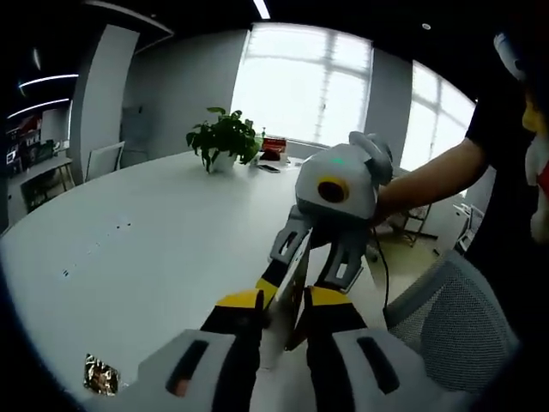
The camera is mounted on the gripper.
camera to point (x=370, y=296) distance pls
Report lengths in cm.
about 28.8 cm

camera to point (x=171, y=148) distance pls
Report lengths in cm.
about 237.2 cm

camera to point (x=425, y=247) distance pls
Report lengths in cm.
about 204.3 cm

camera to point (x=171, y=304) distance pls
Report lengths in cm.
about 21.1 cm

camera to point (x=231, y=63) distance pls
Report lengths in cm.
about 187.8 cm

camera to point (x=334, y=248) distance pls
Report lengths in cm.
about 16.9 cm

